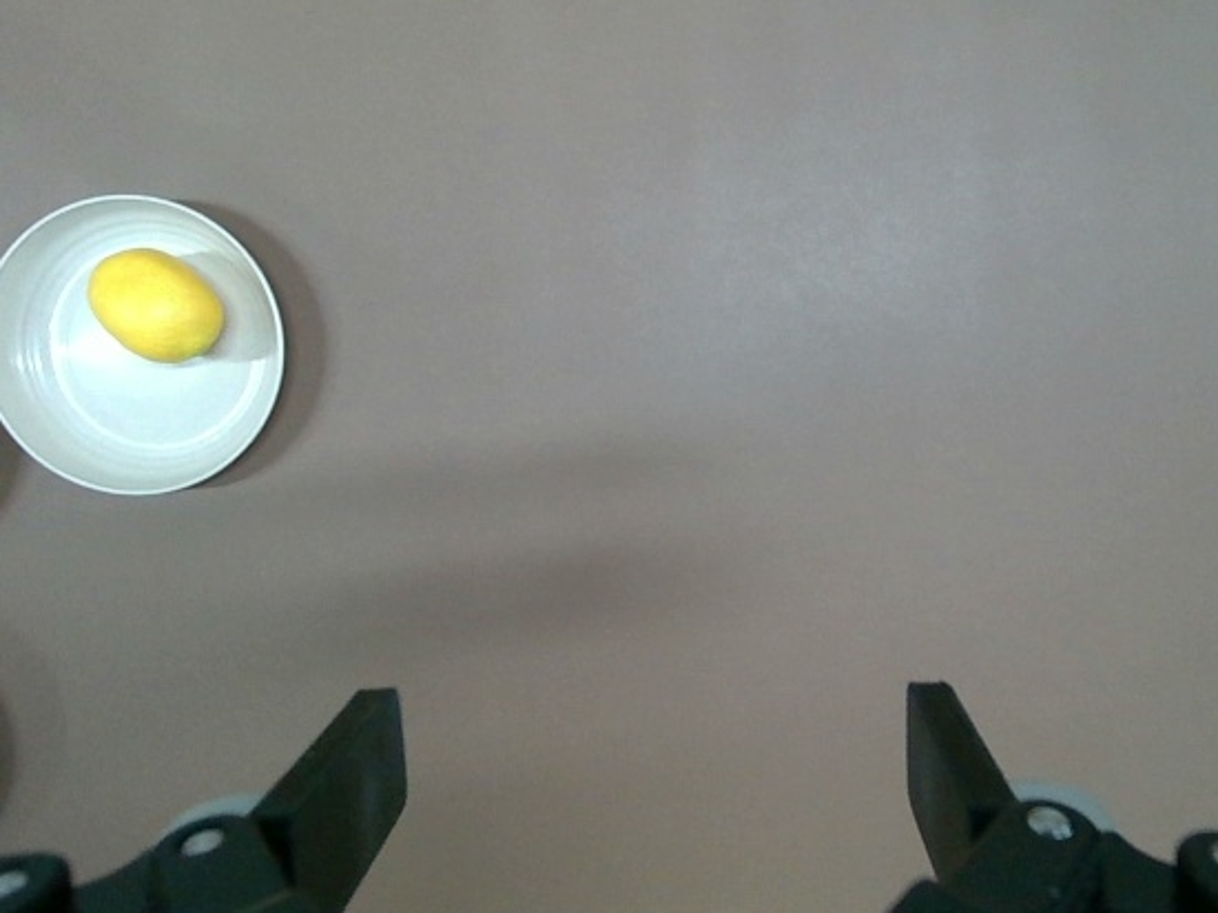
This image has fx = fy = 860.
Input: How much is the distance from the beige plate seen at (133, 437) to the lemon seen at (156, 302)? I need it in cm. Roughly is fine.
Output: 12 cm
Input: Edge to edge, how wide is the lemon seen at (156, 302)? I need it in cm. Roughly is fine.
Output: 8 cm
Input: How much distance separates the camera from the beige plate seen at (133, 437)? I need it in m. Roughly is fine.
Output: 0.58 m
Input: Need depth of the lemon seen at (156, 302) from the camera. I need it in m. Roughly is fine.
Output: 0.53 m
